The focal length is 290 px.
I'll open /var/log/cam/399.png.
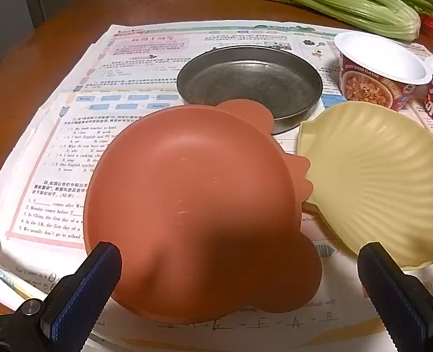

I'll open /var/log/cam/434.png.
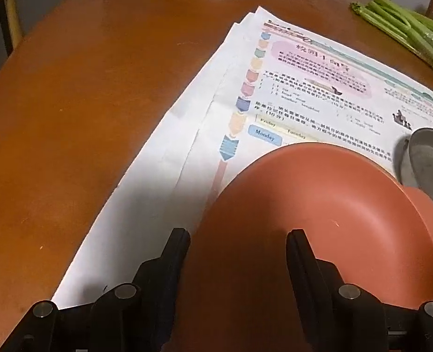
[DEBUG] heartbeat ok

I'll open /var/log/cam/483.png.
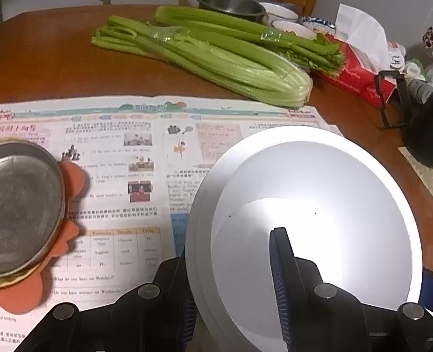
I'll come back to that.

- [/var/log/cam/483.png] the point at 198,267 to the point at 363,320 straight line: 5.2 centimetres
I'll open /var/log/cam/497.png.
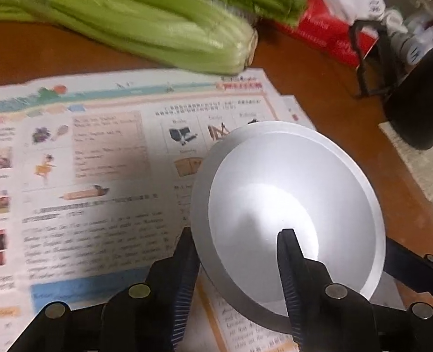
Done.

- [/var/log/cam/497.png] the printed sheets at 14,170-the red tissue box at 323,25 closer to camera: The printed sheets
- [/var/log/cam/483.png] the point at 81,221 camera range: 25.8 centimetres
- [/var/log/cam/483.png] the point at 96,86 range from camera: 39.2 centimetres
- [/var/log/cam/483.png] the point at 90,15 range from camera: 56.3 centimetres
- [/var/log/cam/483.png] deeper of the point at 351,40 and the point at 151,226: The point at 351,40
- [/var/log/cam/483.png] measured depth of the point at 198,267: 8.8 centimetres
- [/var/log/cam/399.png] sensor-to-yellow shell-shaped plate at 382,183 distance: 20.1 centimetres
